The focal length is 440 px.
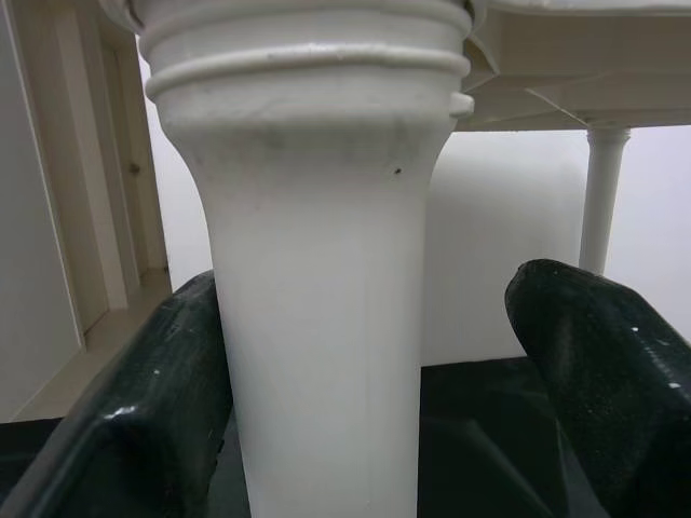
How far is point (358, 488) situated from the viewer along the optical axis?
0.243 ft

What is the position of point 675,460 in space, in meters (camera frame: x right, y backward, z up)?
(0.041, -0.055, -0.026)

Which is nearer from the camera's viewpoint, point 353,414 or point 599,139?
point 353,414

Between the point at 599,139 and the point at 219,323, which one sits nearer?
the point at 219,323

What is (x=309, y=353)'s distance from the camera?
65 mm

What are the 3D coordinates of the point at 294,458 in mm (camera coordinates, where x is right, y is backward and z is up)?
(-9, -73, -33)

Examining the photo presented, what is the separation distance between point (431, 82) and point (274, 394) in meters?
0.052

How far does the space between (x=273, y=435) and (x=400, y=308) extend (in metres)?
0.030

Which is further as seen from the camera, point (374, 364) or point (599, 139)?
point (599, 139)

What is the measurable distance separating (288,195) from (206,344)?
2.9 cm

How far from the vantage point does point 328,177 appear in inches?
2.27

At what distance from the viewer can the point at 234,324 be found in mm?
68

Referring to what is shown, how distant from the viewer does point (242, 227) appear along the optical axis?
62 mm

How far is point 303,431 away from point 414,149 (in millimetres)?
47

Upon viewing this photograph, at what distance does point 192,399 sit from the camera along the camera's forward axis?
65 mm

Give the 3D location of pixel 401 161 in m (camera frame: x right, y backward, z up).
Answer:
(0.007, -0.060, 0.013)

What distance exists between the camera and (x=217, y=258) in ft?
0.223

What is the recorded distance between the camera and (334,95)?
55 mm

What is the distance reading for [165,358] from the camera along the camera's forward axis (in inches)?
2.47

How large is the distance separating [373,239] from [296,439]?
36mm

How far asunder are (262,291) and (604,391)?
2.08 inches
